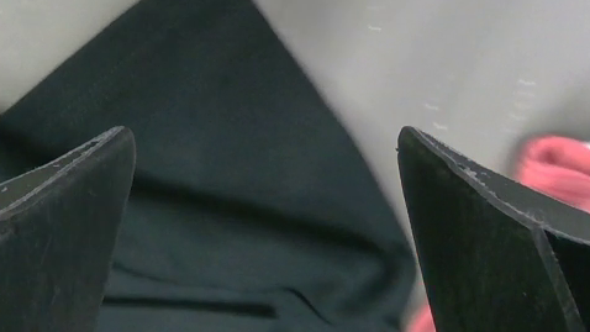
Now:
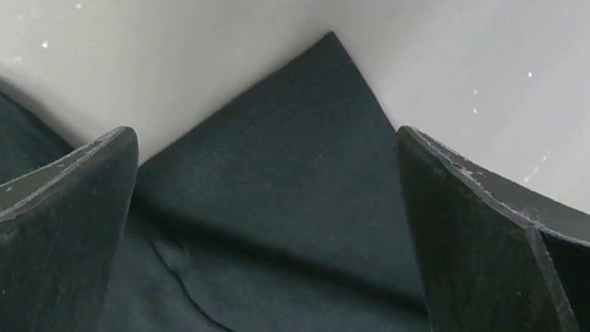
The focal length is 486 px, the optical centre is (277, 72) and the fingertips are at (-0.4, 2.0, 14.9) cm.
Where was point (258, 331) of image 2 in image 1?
[157, 267]
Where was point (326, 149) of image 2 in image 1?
[216, 75]
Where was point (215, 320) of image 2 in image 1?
[116, 261]
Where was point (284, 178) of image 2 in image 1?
[175, 107]
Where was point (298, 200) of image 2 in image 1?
[191, 130]
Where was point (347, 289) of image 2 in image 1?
[251, 220]
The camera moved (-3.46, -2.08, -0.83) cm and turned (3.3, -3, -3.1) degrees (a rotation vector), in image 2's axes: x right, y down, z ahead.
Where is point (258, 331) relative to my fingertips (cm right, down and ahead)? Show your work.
In image 1: (157, 267)
Lens distortion: small
Corrected for the turn = (157, 267) rotated by (-3.3, 3, 3.1) degrees = (170, 291)
Parallax in x = 170 - 258 = -88 px
Pixels from centre = 170 - 277 = -107 px
Depth = (focal length * move right - pixels from centre * move ahead) / parallax = (486 * (-3.46) - (-107) * (-0.83)) / (-88) = (-1681.56 - 88.81) / (-88) = -1770.37 / (-88) = 20.1 cm
Right of the camera ~ -0.8 cm
Down from the camera ~ 10.9 cm
Offset = (right, down, depth) - fingertips = (-0.8, 10.9, 20.1) - (-0.4, 2.0, 14.9) = (-0.4, 8.9, 5.2) cm
Between the fingers? no
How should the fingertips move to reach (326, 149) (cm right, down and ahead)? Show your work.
In image 1: (216, 75)
Lens distortion: small
Corrected for the turn = (216, 75) rotated by (-3.3, 3, 3.1) degrees = (241, 100)
Parallax in x = 241 - 326 = -85 px
Pixels from centre = 241 - 277 = -36 px
Depth = (focal length * move right - pixels from centre * move ahead) / parallax = (486 * (-3.46) - (-36) * (-0.83)) / (-85) = (-1681.56 - 29.88) / (-85) = -1711.44 / (-85) = 20.1 cm
Right of the camera = (x - centre x) * depth / focal length = (326 - 277) * 20.1 / 486 = 2.0 cm
Down from the camera = (y - centre y) * depth / focal length = (149 - 72) * 20.1 / 486 = 3.2 cm
Offset = (right, down, depth) - fingertips = (2.0, 3.2, 20.1) - (-0.4, 2.0, 14.9) = (2.4, 1.2, 5.2) cm
Between the fingers? no
